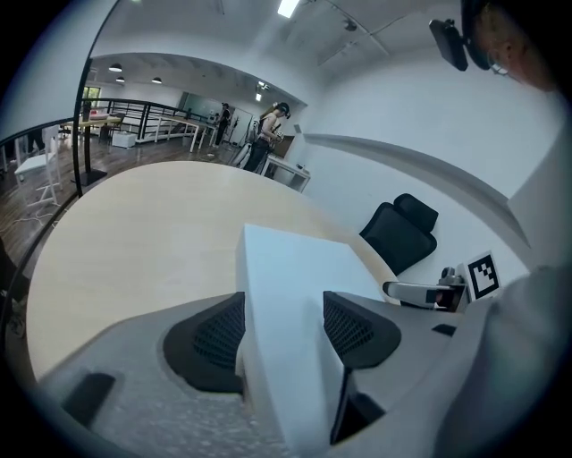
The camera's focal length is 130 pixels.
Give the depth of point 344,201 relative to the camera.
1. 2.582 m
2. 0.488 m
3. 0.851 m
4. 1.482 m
4

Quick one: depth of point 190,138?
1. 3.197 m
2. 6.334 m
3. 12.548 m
1

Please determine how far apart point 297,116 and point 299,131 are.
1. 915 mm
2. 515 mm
2

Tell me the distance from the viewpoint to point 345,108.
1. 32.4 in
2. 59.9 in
2

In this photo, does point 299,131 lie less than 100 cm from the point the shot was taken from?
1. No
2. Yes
1

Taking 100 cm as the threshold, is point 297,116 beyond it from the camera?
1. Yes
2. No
1

